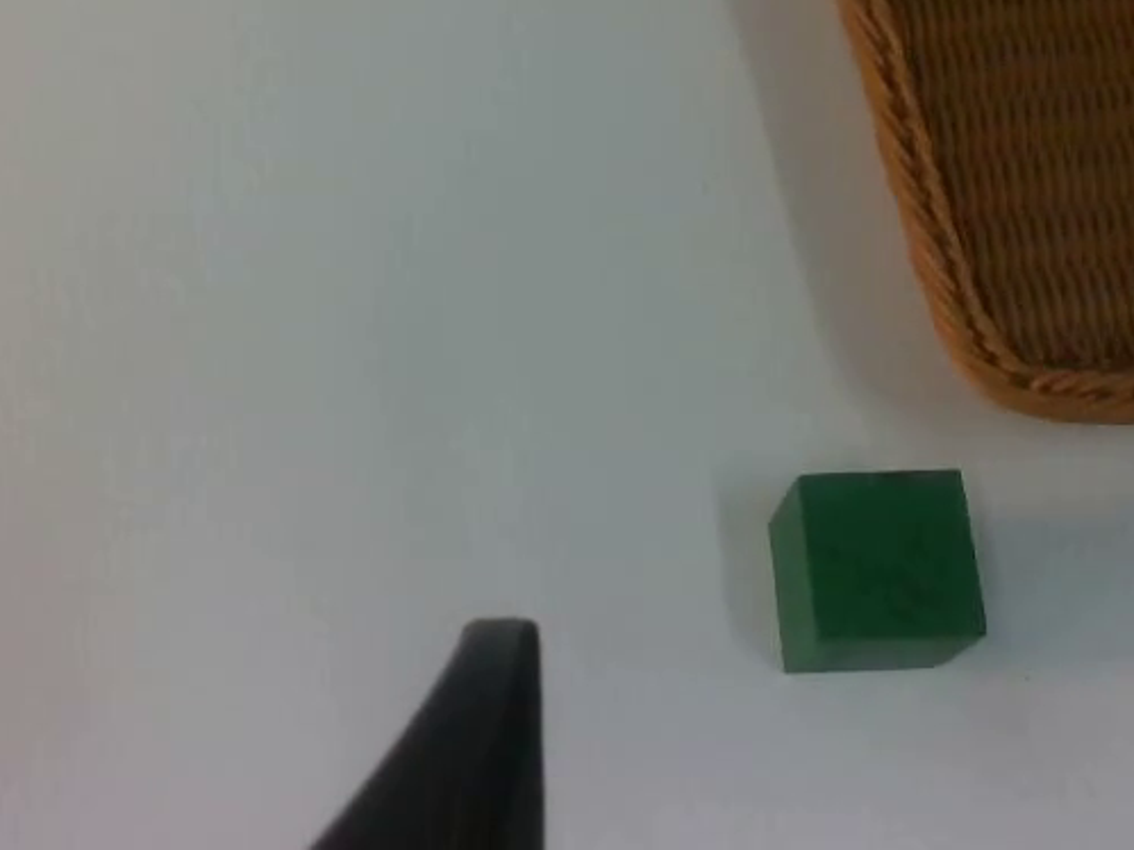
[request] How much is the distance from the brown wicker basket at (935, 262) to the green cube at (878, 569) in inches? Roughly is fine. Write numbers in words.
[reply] Four inches.
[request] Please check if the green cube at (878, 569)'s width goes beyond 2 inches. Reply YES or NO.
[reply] YES.
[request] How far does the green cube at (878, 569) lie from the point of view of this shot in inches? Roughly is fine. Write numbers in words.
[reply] Fifteen inches.
